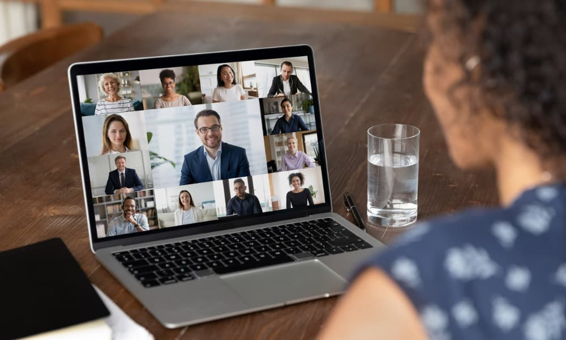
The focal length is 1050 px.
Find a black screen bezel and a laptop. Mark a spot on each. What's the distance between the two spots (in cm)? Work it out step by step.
Black screen bezel: pixel (181, 63), depth ≈ 119.6 cm
Laptop: pixel (211, 181), depth ≈ 118.6 cm
Offset across the image ≈ 13.9 cm
Depth offset = 119.6 - 118.6 = 1.0 cm
Distance = √(offset across the image² + depth offset²) = √(13.9² + 1.0²) = 13.9 cm
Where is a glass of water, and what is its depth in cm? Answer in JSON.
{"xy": [392, 174], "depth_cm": 122.2}
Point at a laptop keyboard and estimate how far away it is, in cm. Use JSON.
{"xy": [239, 252], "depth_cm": 113.9}
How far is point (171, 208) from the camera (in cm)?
117.1
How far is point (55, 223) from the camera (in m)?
1.238
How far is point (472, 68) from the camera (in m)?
0.853
